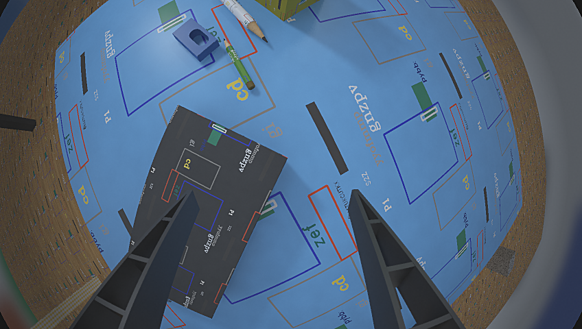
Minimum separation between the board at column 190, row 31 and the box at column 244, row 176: 7.2 centimetres
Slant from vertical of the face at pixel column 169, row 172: 90°
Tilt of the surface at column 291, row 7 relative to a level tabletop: 90°
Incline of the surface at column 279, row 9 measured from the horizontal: 90°
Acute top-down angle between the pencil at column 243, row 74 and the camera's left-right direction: 60°
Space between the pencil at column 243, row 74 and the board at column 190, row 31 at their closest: 0.7 centimetres
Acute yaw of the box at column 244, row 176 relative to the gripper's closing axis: 63°
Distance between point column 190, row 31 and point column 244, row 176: 20.9 centimetres
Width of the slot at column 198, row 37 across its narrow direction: 1.7 centimetres
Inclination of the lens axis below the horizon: 82°
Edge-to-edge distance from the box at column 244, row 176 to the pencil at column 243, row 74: 5.6 centimetres
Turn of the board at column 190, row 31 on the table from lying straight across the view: 45°
